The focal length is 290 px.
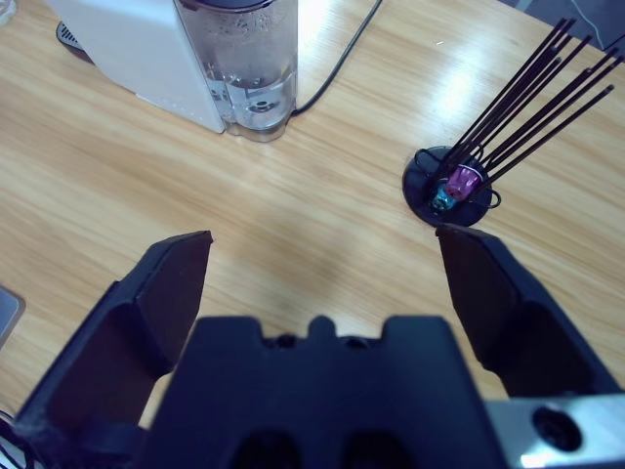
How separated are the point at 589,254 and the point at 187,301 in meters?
0.463

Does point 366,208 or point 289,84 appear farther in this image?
point 366,208

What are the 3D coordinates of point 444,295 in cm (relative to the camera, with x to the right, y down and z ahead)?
(14.3, 5.5, 33.5)

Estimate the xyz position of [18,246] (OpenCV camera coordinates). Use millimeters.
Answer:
(-338, -2, 314)

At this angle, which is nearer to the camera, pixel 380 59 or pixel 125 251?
pixel 125 251

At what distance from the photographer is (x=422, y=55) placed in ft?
1.358

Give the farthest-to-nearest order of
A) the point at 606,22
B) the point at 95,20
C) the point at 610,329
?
the point at 606,22 > the point at 610,329 > the point at 95,20

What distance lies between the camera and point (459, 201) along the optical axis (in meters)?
0.324

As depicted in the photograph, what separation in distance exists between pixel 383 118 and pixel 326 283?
233 mm

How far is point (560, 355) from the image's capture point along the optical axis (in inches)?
2.58

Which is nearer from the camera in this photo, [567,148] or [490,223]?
[490,223]

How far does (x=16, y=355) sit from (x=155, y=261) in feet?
1.148

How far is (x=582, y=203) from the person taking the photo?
1.229 ft

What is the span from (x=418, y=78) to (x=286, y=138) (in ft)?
0.679

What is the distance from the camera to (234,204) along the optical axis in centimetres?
34.3

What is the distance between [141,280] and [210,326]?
3.3cm

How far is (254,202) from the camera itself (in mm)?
346

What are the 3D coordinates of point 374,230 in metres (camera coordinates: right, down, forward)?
(0.065, -0.022, 0.348)

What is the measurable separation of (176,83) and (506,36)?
477 millimetres

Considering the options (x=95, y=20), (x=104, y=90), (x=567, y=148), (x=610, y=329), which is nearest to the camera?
(x=95, y=20)

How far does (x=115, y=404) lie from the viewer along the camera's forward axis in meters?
0.070

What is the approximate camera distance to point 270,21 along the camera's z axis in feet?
0.723

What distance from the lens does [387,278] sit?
33.5cm
